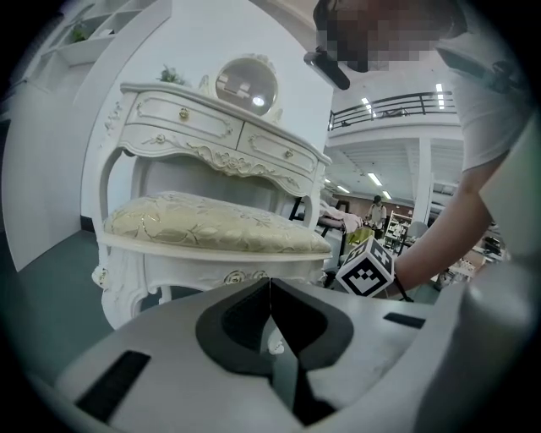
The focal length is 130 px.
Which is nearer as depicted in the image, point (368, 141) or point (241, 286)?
point (241, 286)

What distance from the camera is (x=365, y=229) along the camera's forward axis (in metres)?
2.714

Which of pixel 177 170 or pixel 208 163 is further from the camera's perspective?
pixel 177 170

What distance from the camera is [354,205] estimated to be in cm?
574.6

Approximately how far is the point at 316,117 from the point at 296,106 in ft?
0.909

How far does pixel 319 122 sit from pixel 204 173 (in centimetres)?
119.8

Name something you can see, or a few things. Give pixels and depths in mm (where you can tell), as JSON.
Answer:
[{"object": "white dressing table", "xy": [221, 136], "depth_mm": 380}, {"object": "stool", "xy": [212, 224]}]

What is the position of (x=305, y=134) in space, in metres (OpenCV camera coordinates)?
(0.310, -0.734, 1.023)

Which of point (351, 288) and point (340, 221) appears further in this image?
point (340, 221)

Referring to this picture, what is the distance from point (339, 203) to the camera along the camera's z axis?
107.3cm

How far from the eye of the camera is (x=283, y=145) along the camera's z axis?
48.2 centimetres

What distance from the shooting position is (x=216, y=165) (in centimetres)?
39.8

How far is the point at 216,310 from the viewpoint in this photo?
0.188 ft

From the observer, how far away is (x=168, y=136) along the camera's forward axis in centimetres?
28.9

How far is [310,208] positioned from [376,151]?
12.506 ft

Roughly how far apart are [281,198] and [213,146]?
2.090ft

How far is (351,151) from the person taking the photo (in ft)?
10.567

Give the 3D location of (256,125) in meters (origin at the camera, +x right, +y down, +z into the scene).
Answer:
(-0.055, -0.342, 0.423)
